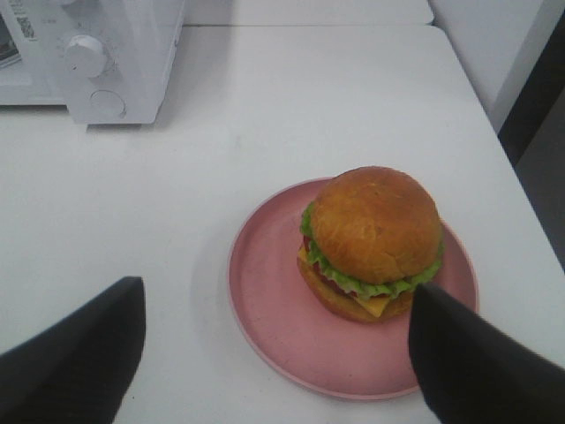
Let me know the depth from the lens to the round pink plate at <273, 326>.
35.6 centimetres

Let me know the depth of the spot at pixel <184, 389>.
33.2 centimetres

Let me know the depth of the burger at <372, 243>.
30.9 centimetres

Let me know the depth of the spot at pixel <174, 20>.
59.6 centimetres

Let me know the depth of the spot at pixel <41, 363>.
7.3 centimetres

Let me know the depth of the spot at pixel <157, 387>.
33.4 centimetres

